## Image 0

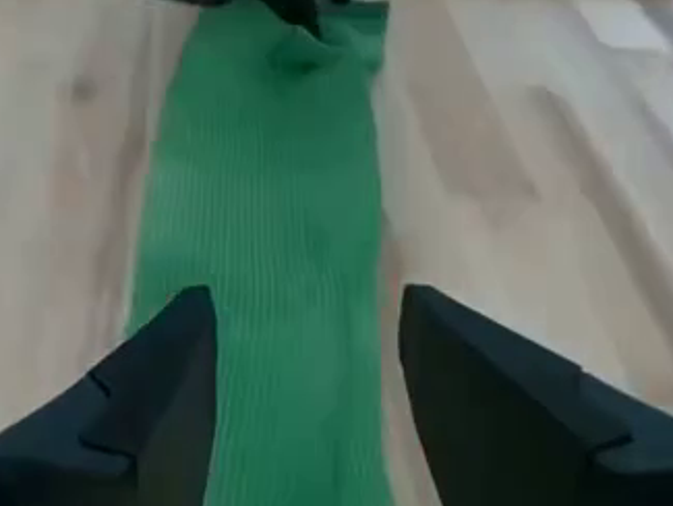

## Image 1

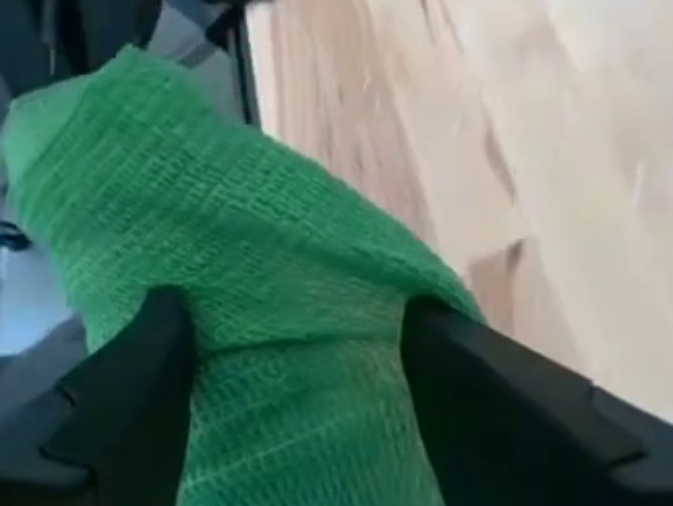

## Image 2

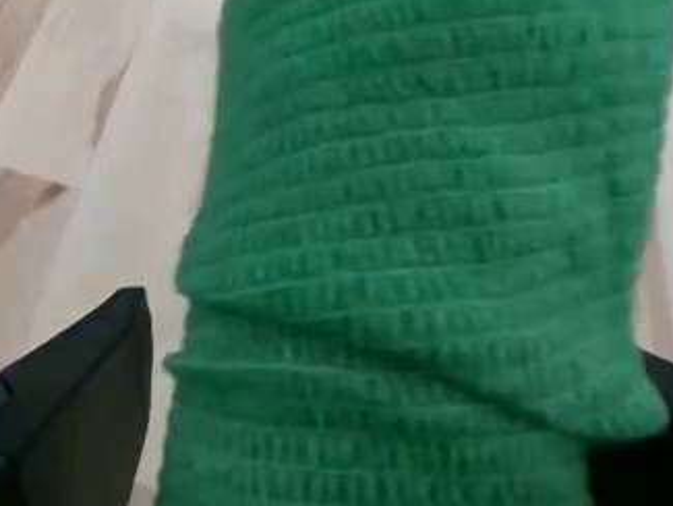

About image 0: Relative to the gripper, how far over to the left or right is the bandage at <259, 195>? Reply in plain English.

0.5 cm to the left, roughly.

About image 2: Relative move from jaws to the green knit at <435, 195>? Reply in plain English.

It's 0.8 cm to the right, 3.5 cm up and 3.6 cm back.

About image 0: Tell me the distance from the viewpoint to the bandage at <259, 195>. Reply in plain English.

The camera is 28.5 cm from the bandage at <259, 195>.

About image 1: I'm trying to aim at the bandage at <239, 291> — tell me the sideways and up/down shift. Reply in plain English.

Approximately 1.2 cm to the left and 0.8 cm up.

